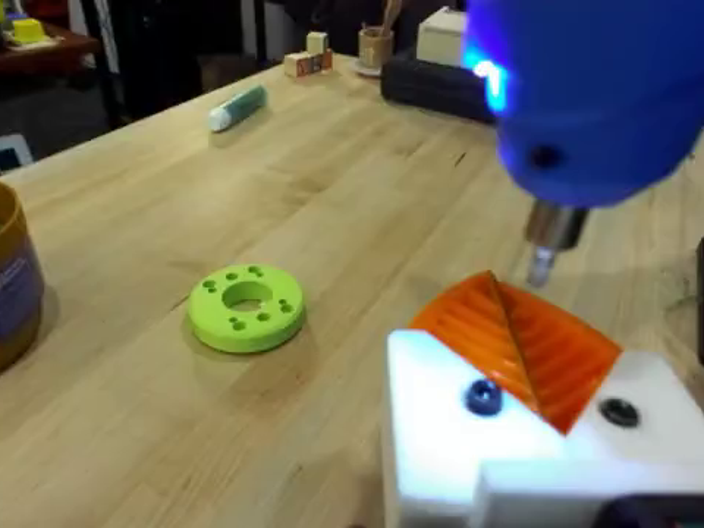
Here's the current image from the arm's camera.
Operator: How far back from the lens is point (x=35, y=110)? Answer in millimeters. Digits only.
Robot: 3069
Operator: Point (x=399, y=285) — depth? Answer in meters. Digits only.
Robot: 0.464
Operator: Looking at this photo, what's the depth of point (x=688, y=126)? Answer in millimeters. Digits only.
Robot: 87
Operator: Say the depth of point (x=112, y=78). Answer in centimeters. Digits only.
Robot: 265.3
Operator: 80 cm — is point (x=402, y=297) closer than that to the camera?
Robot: Yes.
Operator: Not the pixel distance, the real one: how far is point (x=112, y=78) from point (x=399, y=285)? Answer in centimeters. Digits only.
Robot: 267.0
